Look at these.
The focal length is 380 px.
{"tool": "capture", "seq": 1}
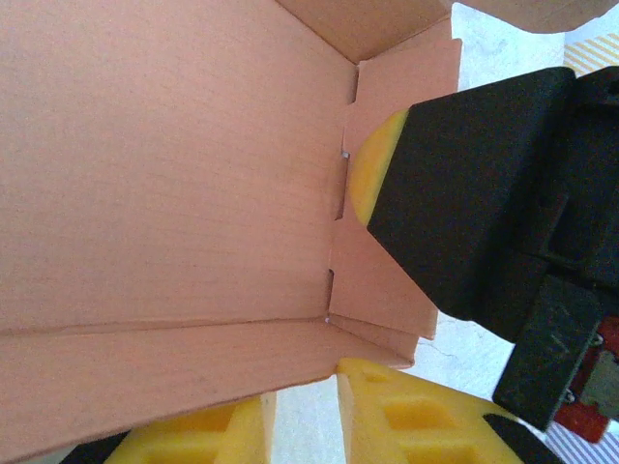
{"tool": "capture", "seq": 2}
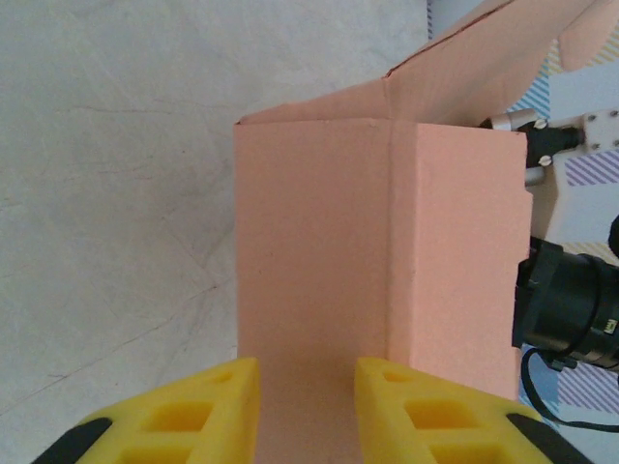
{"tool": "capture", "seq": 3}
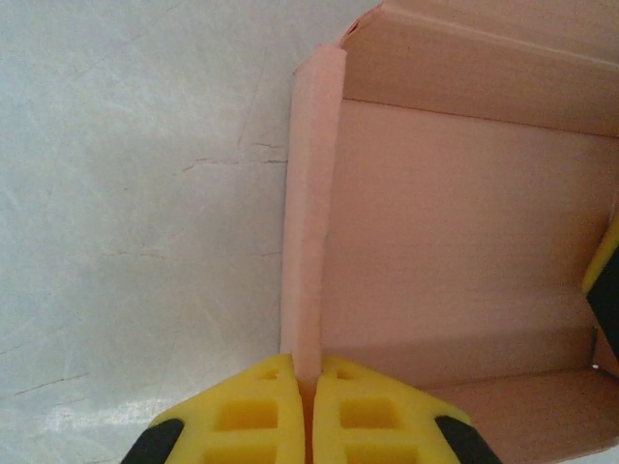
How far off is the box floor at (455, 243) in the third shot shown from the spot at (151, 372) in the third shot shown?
~10.2 centimetres

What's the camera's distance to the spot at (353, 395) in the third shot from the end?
Looks like 7.1 centimetres.

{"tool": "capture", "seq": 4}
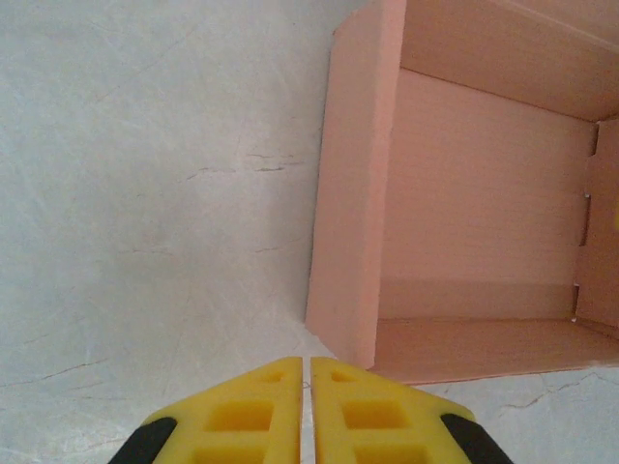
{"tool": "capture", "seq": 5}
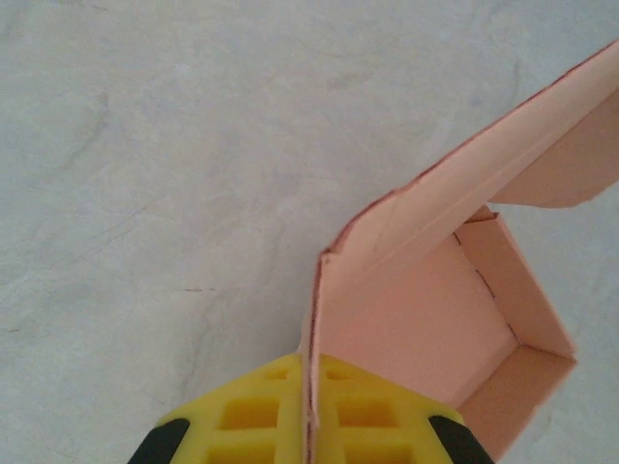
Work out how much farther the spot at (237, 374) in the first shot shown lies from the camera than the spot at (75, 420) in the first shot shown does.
2.7 centimetres behind.

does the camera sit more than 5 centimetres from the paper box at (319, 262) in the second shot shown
Yep.

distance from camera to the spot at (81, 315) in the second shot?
Around 18.1 centimetres.

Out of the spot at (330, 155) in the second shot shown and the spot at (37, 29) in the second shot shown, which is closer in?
The spot at (330, 155) in the second shot shown, by the look of it.

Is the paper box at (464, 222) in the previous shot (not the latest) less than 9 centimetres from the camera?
Nope.

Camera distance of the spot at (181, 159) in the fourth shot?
11.8 centimetres, roughly.

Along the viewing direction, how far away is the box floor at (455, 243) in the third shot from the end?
It's 12.6 centimetres away.

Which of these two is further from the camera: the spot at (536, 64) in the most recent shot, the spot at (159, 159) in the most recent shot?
The spot at (536, 64) in the most recent shot is farther.

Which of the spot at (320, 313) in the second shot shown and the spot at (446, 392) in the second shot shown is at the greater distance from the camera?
The spot at (320, 313) in the second shot shown is further.

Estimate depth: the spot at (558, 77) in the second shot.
57.5 centimetres.

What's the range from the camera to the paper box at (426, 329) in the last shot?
The camera is 24.5 centimetres from the paper box at (426, 329) in the last shot.

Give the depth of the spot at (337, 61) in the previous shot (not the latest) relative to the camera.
About 12.6 centimetres.

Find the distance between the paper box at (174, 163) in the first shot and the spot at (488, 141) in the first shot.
Close to 7.5 centimetres.

